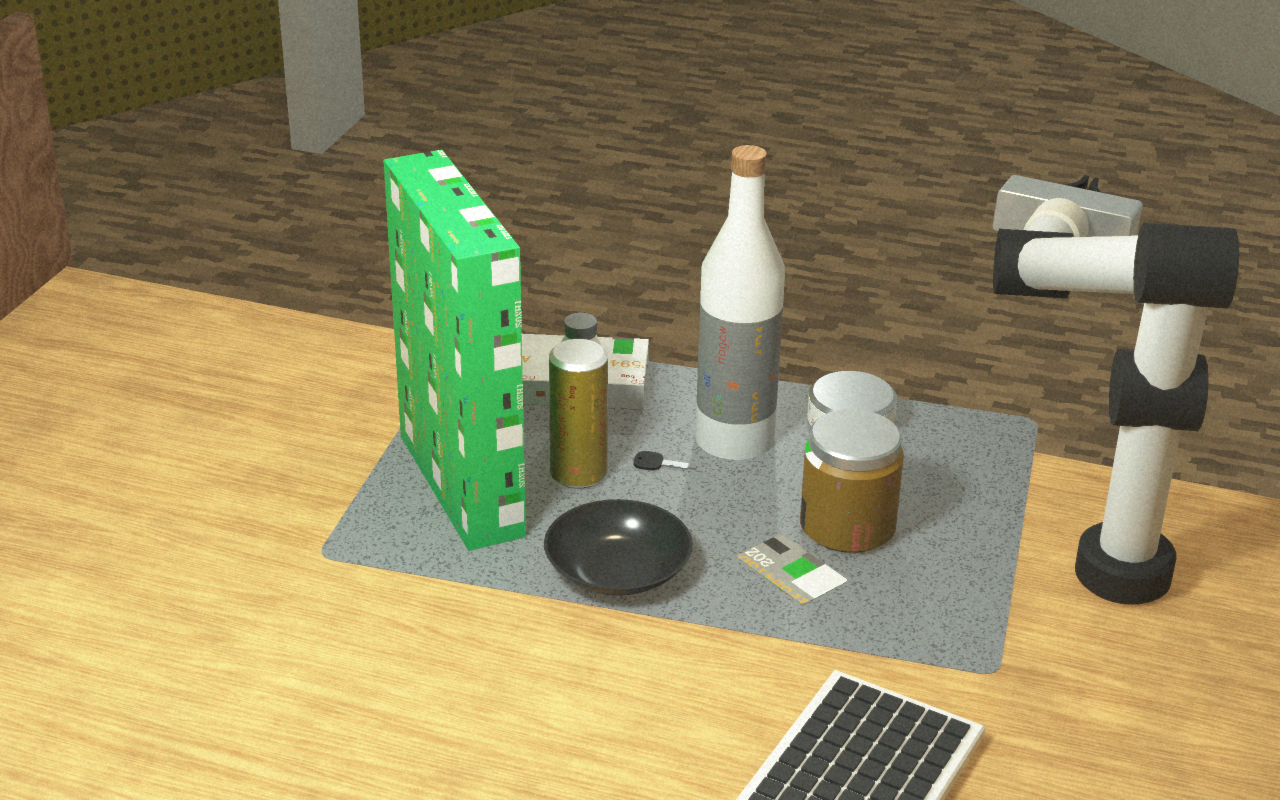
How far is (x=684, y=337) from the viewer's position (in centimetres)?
385.1

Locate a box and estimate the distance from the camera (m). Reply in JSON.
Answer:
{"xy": [458, 346], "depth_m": 1.610}

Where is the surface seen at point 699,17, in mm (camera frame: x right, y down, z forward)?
(160, -1027, 5251)

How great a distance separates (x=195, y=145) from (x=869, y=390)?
2.995 metres

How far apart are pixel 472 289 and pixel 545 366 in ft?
1.149

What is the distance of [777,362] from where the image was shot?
5.951 ft

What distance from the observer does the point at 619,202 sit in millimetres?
4334

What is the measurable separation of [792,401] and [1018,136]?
113.81 inches

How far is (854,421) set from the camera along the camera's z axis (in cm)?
171.8

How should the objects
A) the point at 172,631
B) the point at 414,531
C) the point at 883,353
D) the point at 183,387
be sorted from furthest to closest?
the point at 883,353, the point at 183,387, the point at 414,531, the point at 172,631

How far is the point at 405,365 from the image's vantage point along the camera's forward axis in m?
1.792

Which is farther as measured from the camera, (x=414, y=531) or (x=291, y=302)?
(x=291, y=302)

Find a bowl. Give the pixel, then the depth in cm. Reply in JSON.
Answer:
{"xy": [618, 546], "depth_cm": 172.3}

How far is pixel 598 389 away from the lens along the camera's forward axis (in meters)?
1.748

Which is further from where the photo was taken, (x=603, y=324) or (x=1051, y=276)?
(x=603, y=324)

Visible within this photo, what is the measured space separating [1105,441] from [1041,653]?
202.0 cm

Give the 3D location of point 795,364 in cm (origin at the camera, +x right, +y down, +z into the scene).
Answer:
(30.0, -6.8, 377.3)

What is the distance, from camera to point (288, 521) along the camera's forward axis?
5.757 ft

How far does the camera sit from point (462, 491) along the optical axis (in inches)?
66.75
